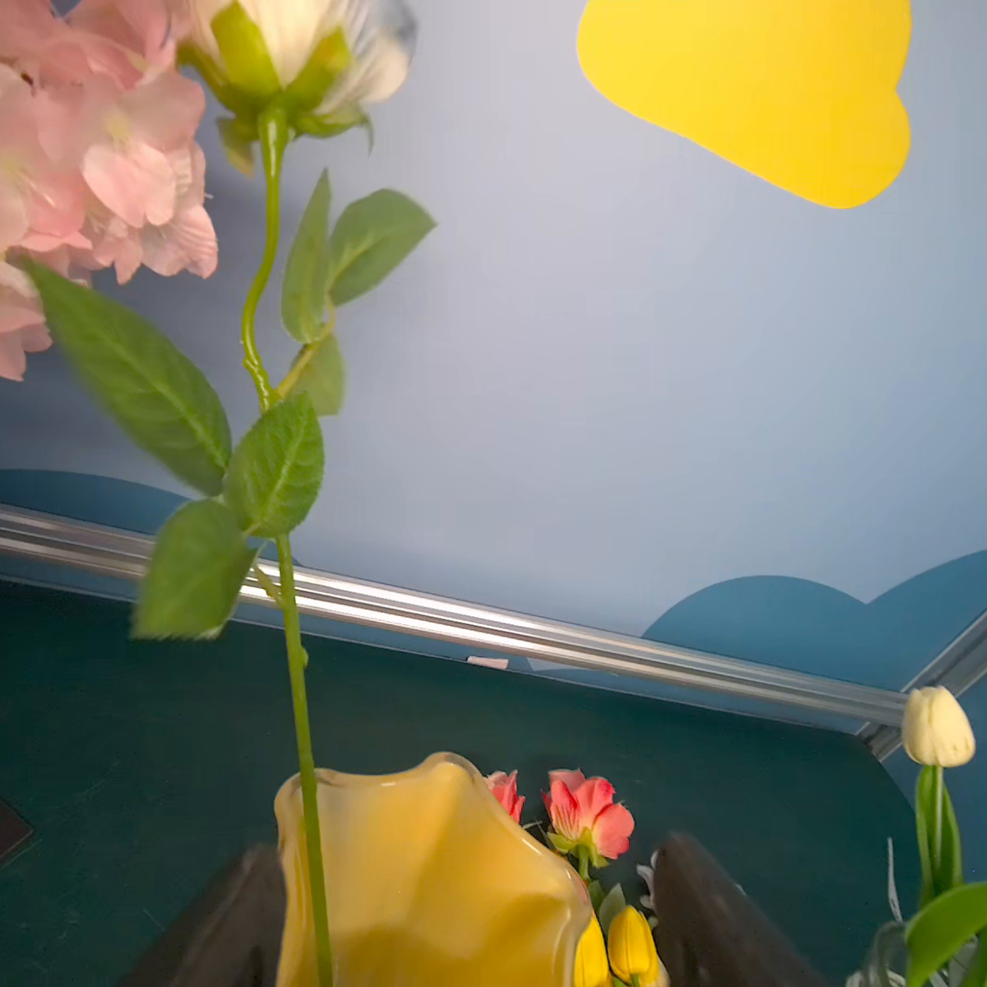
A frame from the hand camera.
Operator: to point at the white rose @ (290, 34) how must the gripper move in left right and up down
Answer in centimetres. Number only. Use signs: + is right and up.
Robot: -5.0, +13.3
Operator: to point at the amber vase @ (427, 872) how must the gripper move in left right and up down
Answer in centimetres. Number only. Positive means right and up.
Robot: -1.9, -14.3
Operator: Forward gap along the approach axis between gripper tips and the white rose @ (290, 34)? Answer in centimetres. Number only.
Robot: 13.0
Operator: What's the forward offset of the amber vase @ (427, 872) from the fingertips along the tool axis? Answer in centimetres. Number only.
Robot: 8.7
